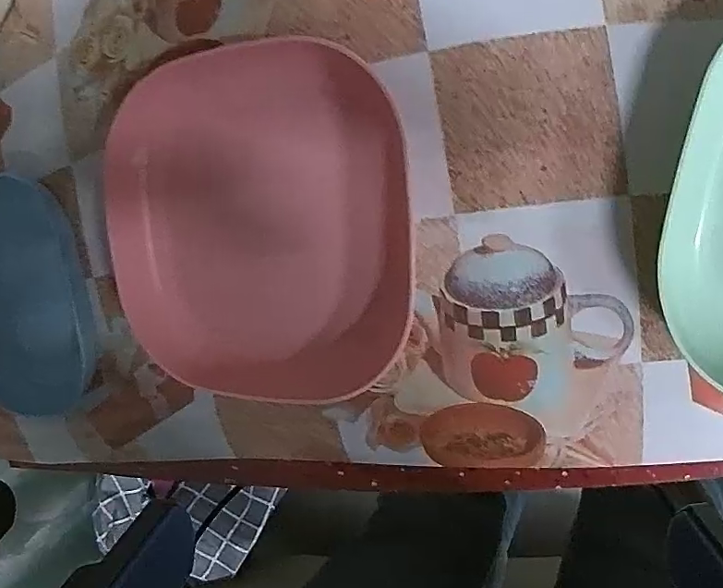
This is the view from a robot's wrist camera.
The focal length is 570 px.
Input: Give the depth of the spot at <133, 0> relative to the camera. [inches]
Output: 13.5 inches
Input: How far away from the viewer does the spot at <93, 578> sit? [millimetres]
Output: 80 millimetres
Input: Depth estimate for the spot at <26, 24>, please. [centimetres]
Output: 40.4 centimetres
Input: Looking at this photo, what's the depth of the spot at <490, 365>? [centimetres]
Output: 28.5 centimetres
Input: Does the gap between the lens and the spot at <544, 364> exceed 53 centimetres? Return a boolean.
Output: False
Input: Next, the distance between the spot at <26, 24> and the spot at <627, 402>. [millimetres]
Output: 545 millimetres
